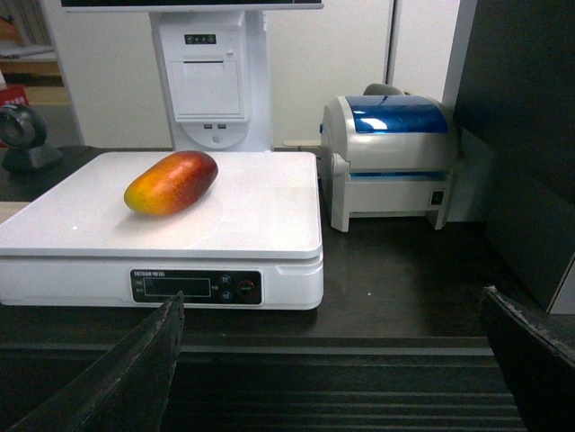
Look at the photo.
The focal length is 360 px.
The distance from the camera to the spot at (534,312) comes out to 402 mm.
distance from the spot at (215,49) to the spot at (342,238) is roughly 347 mm
The z-distance from the camera to the spot at (438,115) is 491 mm.
The distance from the camera to the spot at (348,285) is 444 mm.
